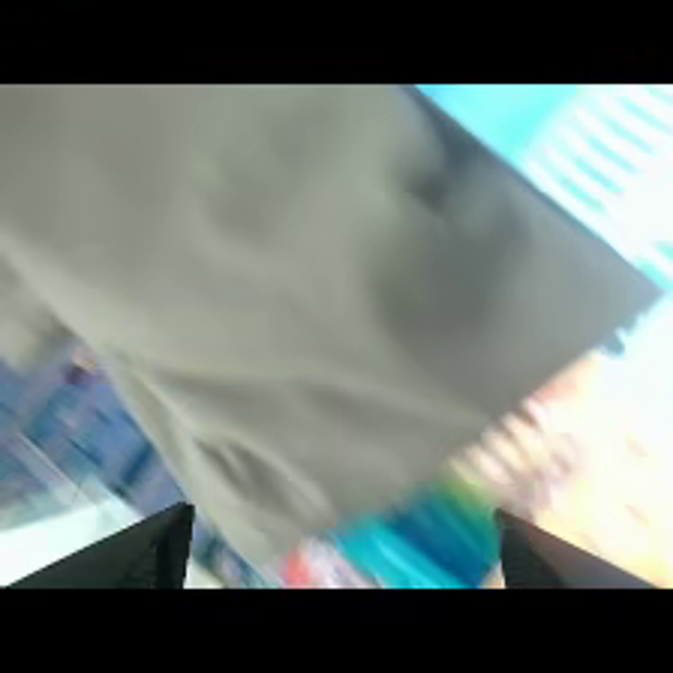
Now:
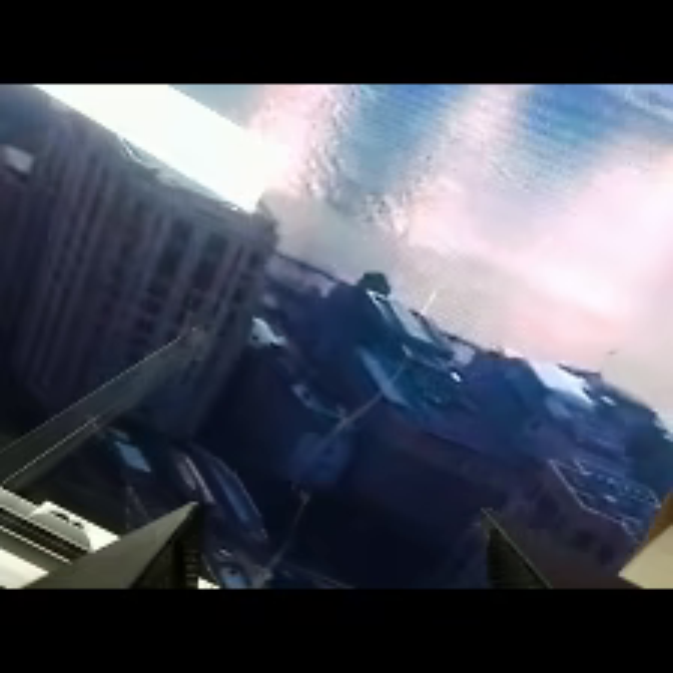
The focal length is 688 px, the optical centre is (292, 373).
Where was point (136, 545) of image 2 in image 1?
on the gripper
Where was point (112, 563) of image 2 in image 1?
on the gripper
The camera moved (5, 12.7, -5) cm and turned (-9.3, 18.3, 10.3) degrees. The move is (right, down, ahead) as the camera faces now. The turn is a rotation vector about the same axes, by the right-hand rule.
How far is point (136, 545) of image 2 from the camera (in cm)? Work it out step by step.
Same point in image 1: it moves with the camera, so can't triangulate
Depth: about 15.8 cm
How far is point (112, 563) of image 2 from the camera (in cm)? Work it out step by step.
Same point in image 1: it moves with the camera, so can't triangulate
Depth: about 14.6 cm
